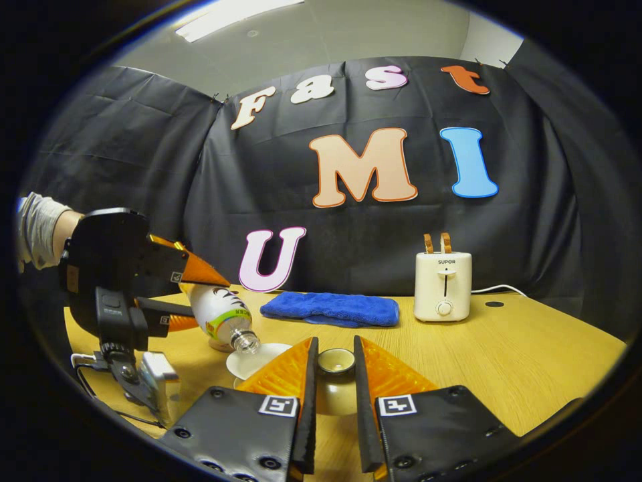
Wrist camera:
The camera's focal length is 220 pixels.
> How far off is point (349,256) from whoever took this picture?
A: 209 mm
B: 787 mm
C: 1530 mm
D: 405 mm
B
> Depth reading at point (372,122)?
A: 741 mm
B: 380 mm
A
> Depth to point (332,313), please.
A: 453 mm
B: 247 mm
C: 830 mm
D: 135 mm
A
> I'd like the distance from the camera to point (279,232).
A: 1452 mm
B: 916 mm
B
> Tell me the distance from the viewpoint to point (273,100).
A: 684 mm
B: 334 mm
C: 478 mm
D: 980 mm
D
